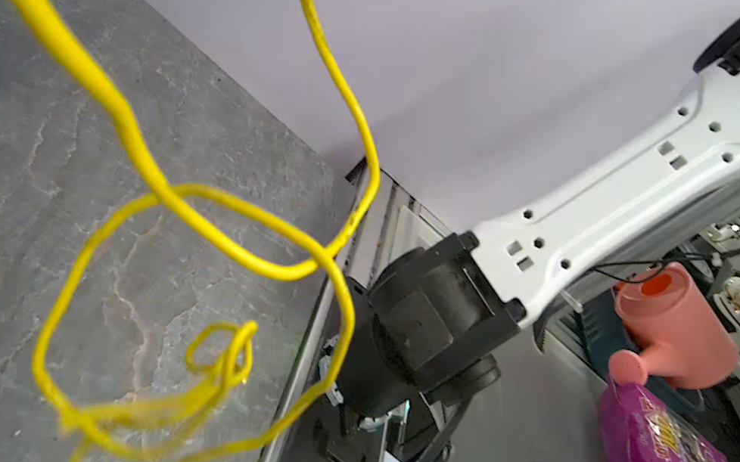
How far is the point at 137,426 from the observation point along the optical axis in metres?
0.278

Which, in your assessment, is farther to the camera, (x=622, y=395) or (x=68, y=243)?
(x=622, y=395)

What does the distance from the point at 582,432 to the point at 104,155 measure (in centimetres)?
57.1

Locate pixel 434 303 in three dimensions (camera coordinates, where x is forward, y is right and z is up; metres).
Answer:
(0.314, 0.037, -0.040)

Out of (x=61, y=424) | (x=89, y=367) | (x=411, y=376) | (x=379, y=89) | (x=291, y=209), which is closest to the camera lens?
(x=61, y=424)

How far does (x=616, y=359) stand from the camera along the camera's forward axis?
2.165ft

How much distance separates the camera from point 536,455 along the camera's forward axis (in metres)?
0.533

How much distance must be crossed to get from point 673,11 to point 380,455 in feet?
1.612

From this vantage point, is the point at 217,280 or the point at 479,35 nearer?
the point at 217,280

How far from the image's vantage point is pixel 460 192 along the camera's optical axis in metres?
0.673

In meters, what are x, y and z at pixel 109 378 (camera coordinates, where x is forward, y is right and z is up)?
(0.282, -0.150, -0.079)

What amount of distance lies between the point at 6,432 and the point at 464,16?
1.732ft

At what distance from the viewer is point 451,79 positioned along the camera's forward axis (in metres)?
0.597

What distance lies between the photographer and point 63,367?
0.878 ft

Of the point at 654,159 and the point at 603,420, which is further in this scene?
the point at 603,420

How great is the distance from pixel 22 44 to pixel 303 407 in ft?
1.112

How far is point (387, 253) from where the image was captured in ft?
1.847

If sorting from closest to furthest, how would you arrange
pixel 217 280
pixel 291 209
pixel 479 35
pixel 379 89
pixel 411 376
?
pixel 411 376 < pixel 217 280 < pixel 291 209 < pixel 479 35 < pixel 379 89

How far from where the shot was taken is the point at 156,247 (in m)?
0.354

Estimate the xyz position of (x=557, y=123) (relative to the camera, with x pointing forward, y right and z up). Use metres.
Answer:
(0.611, 0.211, 0.117)

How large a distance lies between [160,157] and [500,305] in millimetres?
284

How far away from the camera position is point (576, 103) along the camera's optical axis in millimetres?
597

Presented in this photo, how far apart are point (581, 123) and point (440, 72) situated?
168mm
